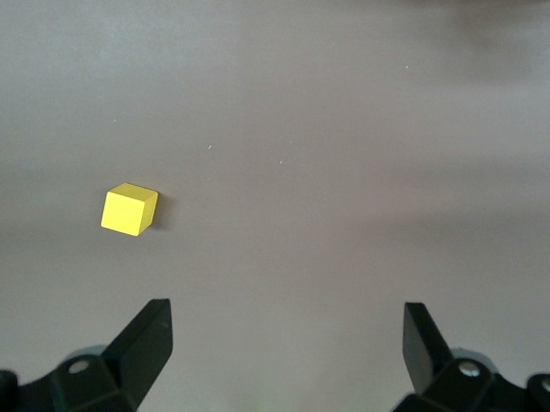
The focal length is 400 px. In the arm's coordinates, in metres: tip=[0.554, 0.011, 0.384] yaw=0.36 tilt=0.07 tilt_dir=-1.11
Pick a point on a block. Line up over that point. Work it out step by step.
Block: pixel (129, 208)
Where the gripper would land: (304, 160)
Gap right in the picture ≈ -0.225 m
Gap up in the picture ≈ -0.052 m
Picture right, in the arm's axes = (cos(yaw), sin(yaw)) = (cos(0.36), sin(0.36)) = (0.936, 0.352)
Picture up, in the arm's axes = (-sin(yaw), cos(yaw)) = (-0.352, 0.936)
Move = gap right · picture right + gap up · picture up = -0.225 · (0.936, 0.352) + (-0.052) · (-0.352, 0.936) = (-0.192, -0.128) m
Goal = tip + move = (0.554, 0.011) + (-0.192, -0.128) = (0.362, -0.117) m
Length of the move = √((-0.192)² + (-0.128)²) = 0.231 m
Lined up already (within 0.02 m)? 0.231 ≥ 0.02, so no
